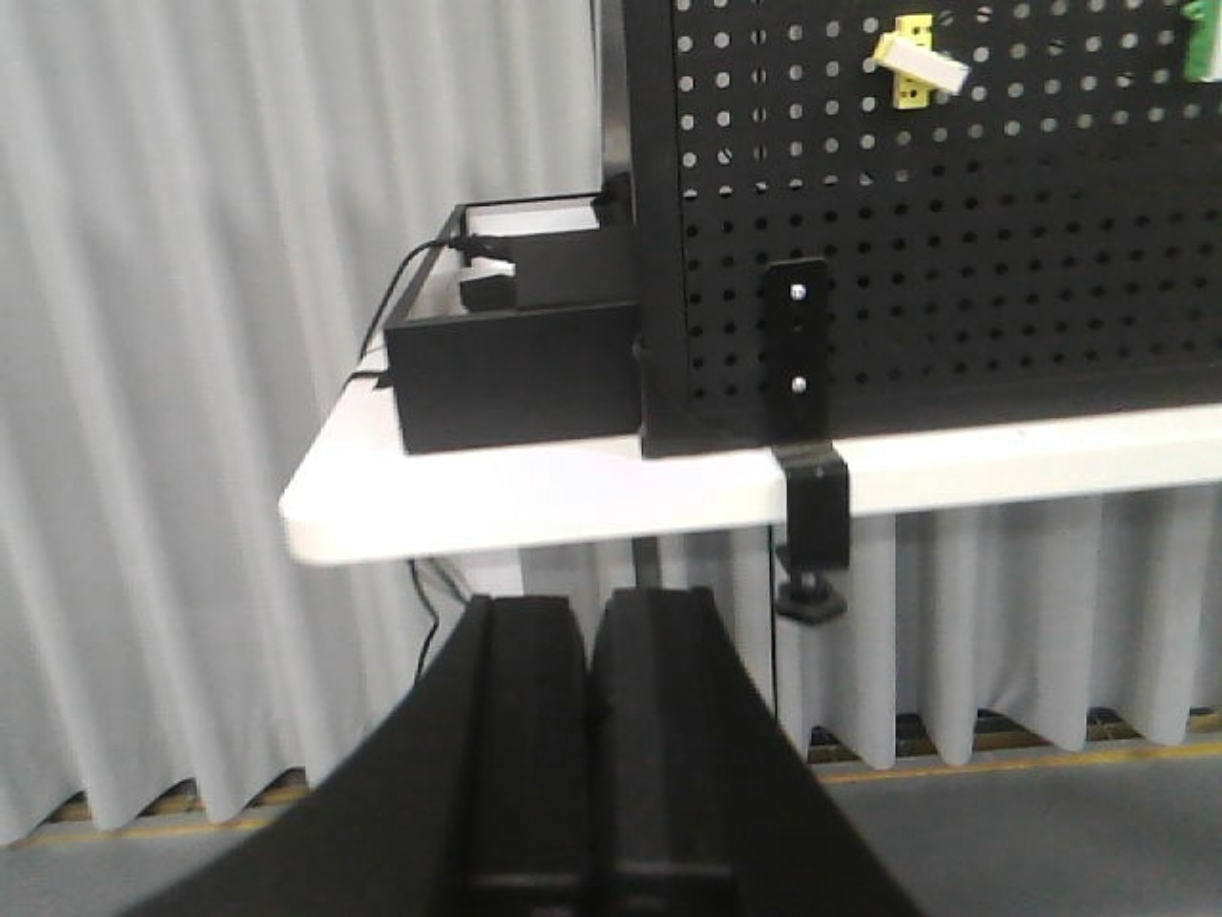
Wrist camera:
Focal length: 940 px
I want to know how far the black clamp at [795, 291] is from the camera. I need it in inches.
Maybe 17.4 inches.
